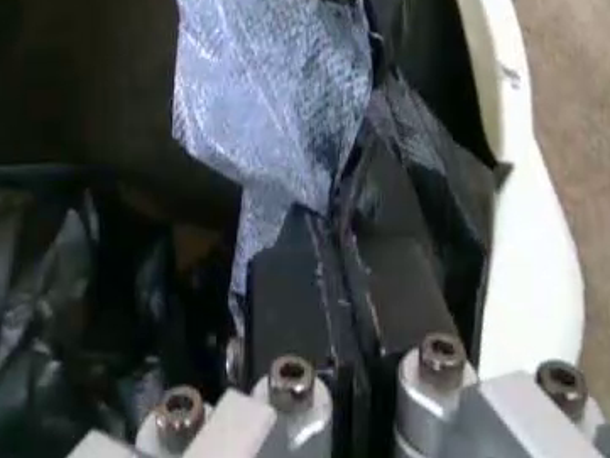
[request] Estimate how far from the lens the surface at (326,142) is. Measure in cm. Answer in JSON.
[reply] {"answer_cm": 12.8}
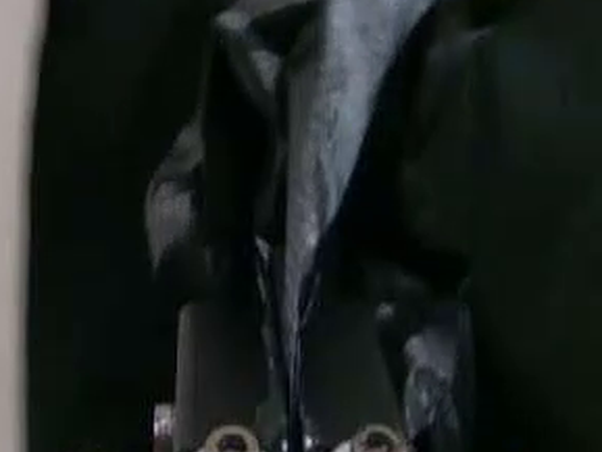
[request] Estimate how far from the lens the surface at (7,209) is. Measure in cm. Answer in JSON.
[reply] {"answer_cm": 23.6}
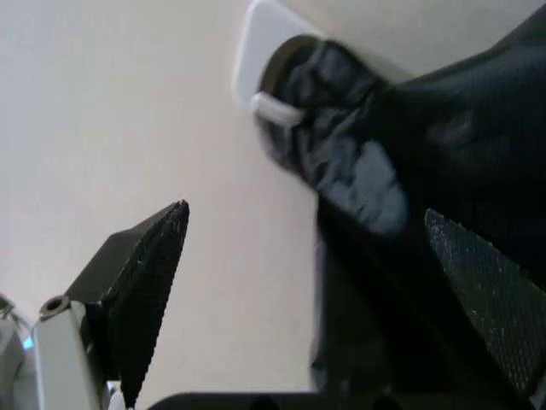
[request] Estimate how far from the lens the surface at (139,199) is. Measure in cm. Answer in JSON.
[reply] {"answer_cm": 24.7}
